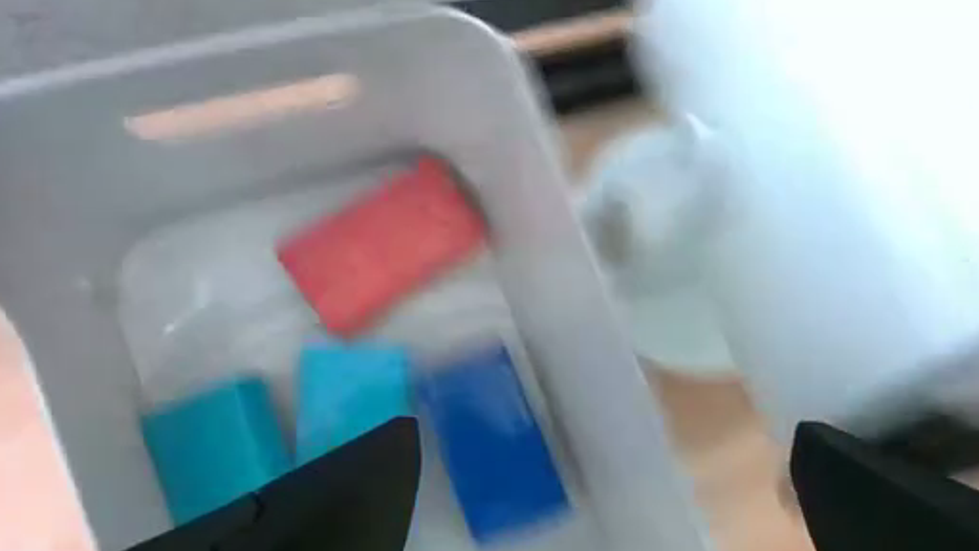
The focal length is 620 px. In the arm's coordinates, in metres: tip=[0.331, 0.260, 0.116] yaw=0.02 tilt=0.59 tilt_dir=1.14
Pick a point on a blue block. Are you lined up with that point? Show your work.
Blue block: pixel (490, 446)
Going straight down, the gripper lands at: (492, 446)
Offset right in the picture: about -0.001 m
Offset up in the picture: about 0.000 m
Picture right, in the arm's axes = (cos(yaw), sin(yaw)) = (cos(0.02), sin(0.02)) = (1.000, 0.020)
Picture up, in the arm's axes = (-sin(yaw), cos(yaw)) = (-0.020, 1.000)
Move = offset right * picture right + offset up * picture up = -0.001 * (1.000, 0.020) + 0.000 * (-0.020, 1.000) = (-0.001, 0.000) m
Target = tip + move = (0.331, 0.260) + (-0.001, 0.000) = (0.330, 0.260) m
Distance to move = sqrt((-0.001)^2 + 0.000^2) = 0.001 m
Lined up (within 0.02 m)? 0.001 < 0.02, so yes
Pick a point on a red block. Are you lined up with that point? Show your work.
Red block: pixel (383, 245)
Going straight down, the gripper lands at: (492, 446)
Offset right in the picture: about -0.039 m
Offset up in the picture: about 0.065 m
Picture right, in the arm's axes = (cos(yaw), sin(yaw)) = (cos(0.02), sin(0.02)) = (1.000, 0.020)
Picture up, in the arm's axes = (-sin(yaw), cos(yaw)) = (-0.020, 1.000)
Move = offset right * picture right + offset up * picture up = -0.039 * (1.000, 0.020) + 0.065 * (-0.020, 1.000) = (-0.040, 0.064) m
Target = tip + move = (0.331, 0.260) + (-0.040, 0.064) = (0.291, 0.324) m
Distance to move = sqrt((-0.040)^2 + 0.064^2) = 0.075 m
Lined up (within 0.02 m)? 0.075 >= 0.02, so no
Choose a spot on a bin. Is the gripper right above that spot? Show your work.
Bin: pixel (44, 198)
Going straight down, the gripper lands at: (492, 446)
Offset right in the picture: about -0.123 m
Offset up in the picture: about 0.061 m
Picture right, in the arm's axes = (cos(yaw), sin(yaw)) = (cos(0.02), sin(0.02)) = (1.000, 0.020)
Picture up, in the arm's axes = (-sin(yaw), cos(yaw)) = (-0.020, 1.000)
Move = offset right * picture right + offset up * picture up = -0.123 * (1.000, 0.020) + 0.061 * (-0.020, 1.000) = (-0.124, 0.059) m
Target = tip + move = (0.331, 0.260) + (-0.124, 0.059) = (0.207, 0.319) m
Distance to move = sqrt((-0.124)^2 + 0.059^2) = 0.137 m
Lined up (within 0.02 m)? 0.137 >= 0.02, so no
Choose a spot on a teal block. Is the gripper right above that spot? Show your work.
Teal block: pixel (217, 446)
Going straight down, the gripper lands at: (492, 446)
Offset right in the picture: about -0.084 m
Offset up in the picture: about 0.000 m
Picture right, in the arm's axes = (cos(yaw), sin(yaw)) = (cos(0.02), sin(0.02)) = (1.000, 0.020)
Picture up, in the arm's axes = (-sin(yaw), cos(yaw)) = (-0.020, 1.000)
Move = offset right * picture right + offset up * picture up = -0.084 * (1.000, 0.020) + 0.000 * (-0.020, 1.000) = (-0.084, -0.002) m
Target = tip + move = (0.331, 0.260) + (-0.084, -0.002) = (0.247, 0.258) m
Distance to move = sqrt((-0.084)^2 + (-0.002)^2) = 0.084 m
Lined up (within 0.02 m)? 0.084 >= 0.02, so no
